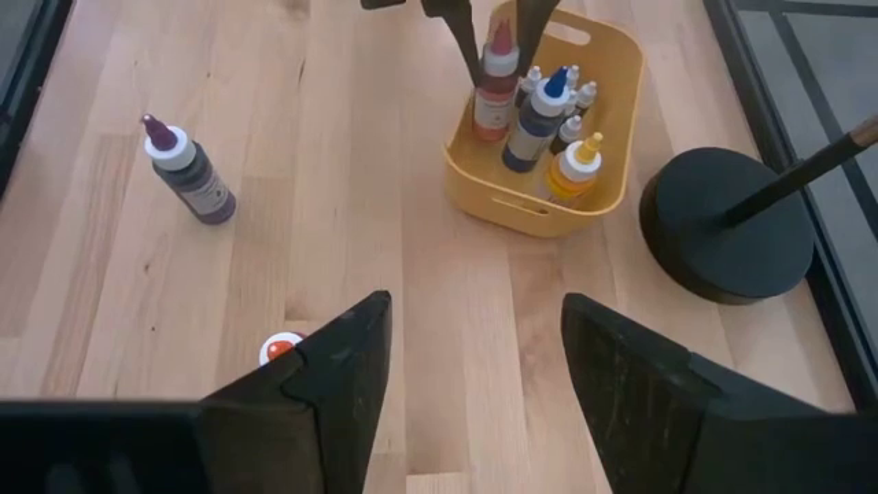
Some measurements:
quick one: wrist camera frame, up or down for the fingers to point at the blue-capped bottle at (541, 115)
Up.
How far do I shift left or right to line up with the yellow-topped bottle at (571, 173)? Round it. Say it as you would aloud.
Nine centimetres to the right.
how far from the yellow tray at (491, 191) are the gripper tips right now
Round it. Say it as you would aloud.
Twenty-four centimetres.
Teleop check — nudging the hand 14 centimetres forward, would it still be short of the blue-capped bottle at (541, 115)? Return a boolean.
True
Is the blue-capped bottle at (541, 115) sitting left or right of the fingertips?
Right.
